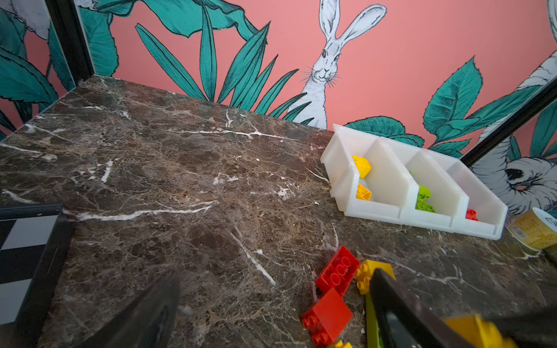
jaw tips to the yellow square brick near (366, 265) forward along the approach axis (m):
0.118
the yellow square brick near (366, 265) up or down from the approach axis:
down
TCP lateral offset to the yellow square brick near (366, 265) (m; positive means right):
0.126
